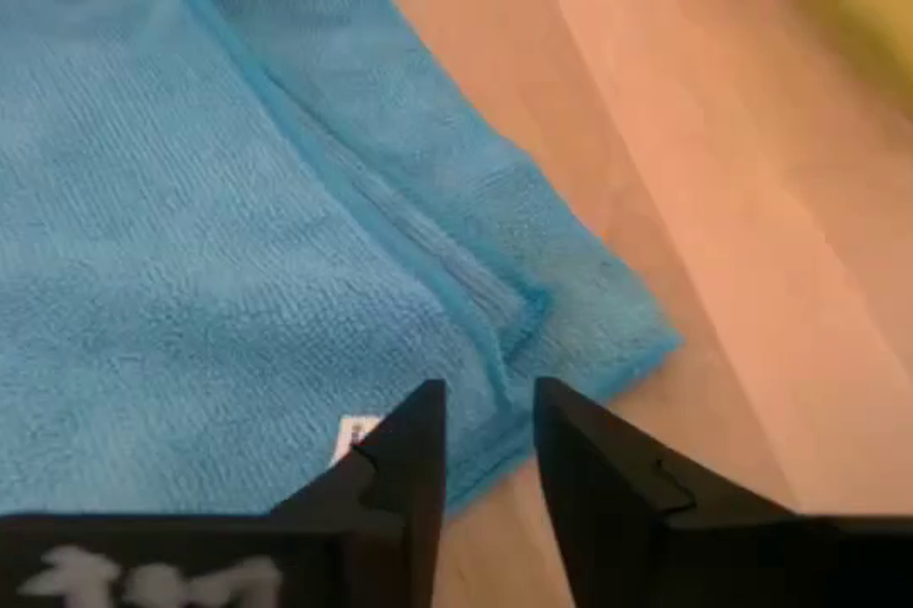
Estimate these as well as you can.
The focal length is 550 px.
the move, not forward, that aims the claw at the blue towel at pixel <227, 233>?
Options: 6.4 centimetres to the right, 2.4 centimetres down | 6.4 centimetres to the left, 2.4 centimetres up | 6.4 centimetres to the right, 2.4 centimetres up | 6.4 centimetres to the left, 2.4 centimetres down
6.4 centimetres to the left, 2.4 centimetres up

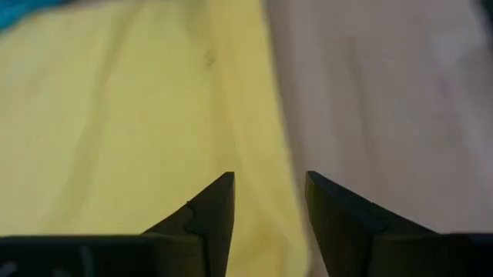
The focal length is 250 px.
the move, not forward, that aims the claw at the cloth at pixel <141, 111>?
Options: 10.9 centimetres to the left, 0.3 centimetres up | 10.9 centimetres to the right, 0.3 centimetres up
10.9 centimetres to the left, 0.3 centimetres up

